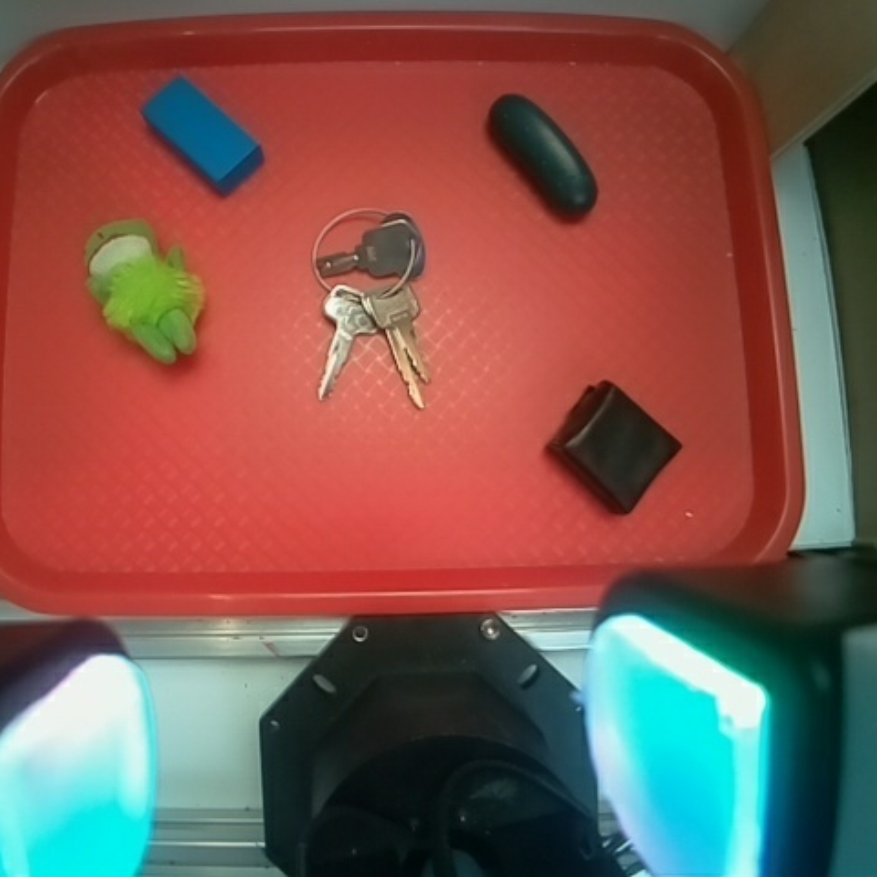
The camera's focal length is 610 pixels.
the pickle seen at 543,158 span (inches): 2.8
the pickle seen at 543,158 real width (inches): 1.1
